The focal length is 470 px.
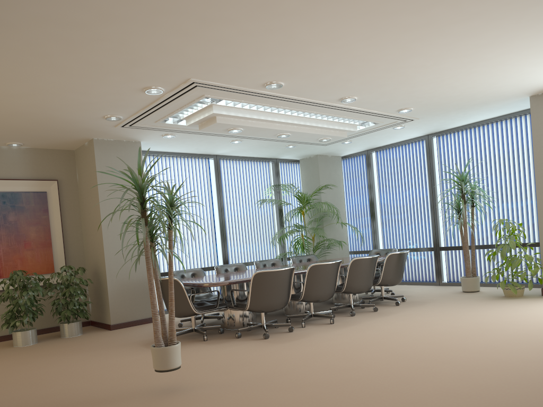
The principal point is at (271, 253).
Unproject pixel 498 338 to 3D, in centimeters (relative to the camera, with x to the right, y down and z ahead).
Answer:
(234, 88, 481)

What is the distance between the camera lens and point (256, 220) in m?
10.3

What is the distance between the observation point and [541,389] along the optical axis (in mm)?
3289

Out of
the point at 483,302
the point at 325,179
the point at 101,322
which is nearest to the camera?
the point at 483,302

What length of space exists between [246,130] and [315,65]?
2.08 metres

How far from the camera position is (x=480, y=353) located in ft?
14.2

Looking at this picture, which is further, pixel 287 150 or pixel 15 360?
pixel 287 150

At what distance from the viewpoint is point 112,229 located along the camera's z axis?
748 cm

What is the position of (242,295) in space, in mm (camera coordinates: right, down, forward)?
(-413, 593, 6558)

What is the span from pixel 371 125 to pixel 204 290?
13.2 feet

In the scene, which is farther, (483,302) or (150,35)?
(483,302)

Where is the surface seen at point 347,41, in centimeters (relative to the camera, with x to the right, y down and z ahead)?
(73, -203, 448)

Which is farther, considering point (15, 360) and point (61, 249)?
point (61, 249)

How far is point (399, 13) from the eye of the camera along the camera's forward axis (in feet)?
13.1

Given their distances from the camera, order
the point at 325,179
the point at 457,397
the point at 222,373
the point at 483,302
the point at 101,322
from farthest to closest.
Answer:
the point at 325,179, the point at 101,322, the point at 483,302, the point at 222,373, the point at 457,397

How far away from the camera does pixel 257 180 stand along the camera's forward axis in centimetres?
1039

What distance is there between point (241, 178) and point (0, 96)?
5.45 meters

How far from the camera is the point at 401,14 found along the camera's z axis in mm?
4003

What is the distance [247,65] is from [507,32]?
2.59m

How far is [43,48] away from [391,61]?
3.47 meters

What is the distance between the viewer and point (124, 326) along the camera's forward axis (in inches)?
296

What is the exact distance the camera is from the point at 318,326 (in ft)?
20.7

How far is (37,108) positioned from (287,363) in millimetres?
4274
